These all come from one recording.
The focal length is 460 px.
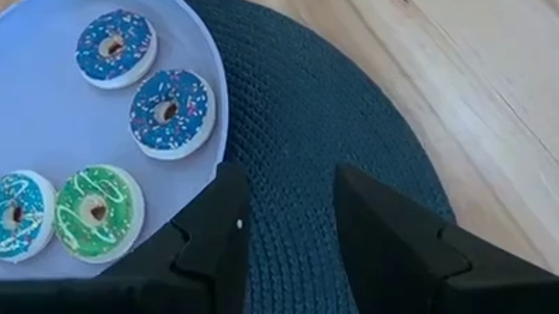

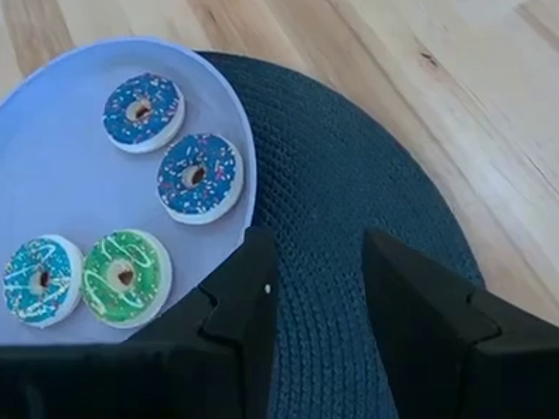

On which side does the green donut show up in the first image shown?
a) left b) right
a
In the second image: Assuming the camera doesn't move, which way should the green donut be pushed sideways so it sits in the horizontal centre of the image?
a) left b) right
b
